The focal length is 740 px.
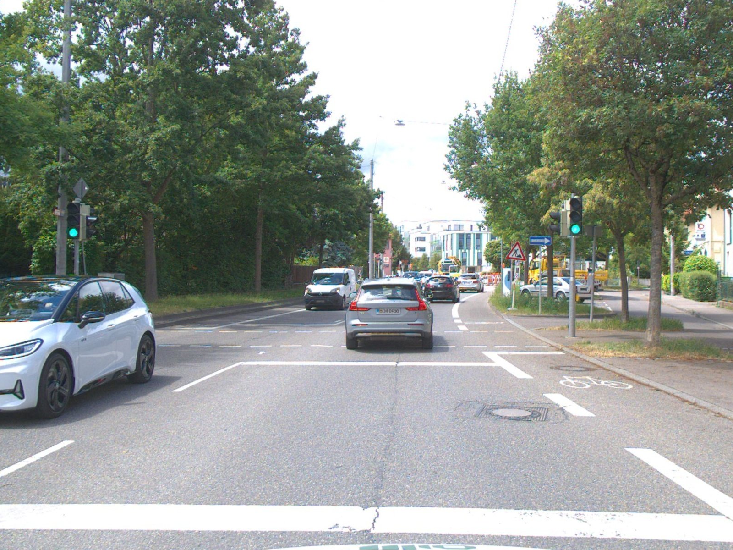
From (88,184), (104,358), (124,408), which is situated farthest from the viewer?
(88,184)

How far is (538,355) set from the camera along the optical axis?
14.2m

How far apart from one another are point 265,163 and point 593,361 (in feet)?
90.0

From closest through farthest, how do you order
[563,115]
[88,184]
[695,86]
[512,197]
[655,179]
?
[695,86] → [563,115] → [655,179] → [88,184] → [512,197]

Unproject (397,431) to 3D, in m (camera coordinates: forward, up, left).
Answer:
(7.47, -1.50, -0.32)

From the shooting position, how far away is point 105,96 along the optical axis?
23211 millimetres

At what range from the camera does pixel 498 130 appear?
28.8 m

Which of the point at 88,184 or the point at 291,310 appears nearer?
the point at 88,184

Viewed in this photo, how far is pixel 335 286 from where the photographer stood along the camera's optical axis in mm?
33418

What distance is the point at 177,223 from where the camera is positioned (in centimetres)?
3615

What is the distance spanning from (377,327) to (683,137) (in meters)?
6.50

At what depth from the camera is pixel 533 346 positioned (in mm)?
15920

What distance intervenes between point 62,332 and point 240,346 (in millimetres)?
8132

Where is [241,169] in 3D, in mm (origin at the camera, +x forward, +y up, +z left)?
(35183, 4749, 5917)

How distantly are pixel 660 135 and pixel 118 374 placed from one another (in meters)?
9.52

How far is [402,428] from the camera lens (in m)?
7.45

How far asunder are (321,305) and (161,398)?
941 inches

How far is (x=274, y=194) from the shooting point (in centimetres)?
4066

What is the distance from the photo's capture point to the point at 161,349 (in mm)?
11212

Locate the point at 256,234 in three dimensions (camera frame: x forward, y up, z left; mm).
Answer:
(45764, 2355, 6765)

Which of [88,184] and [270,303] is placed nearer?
[88,184]

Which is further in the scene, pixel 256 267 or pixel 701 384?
pixel 256 267

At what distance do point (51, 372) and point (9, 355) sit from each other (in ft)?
1.59
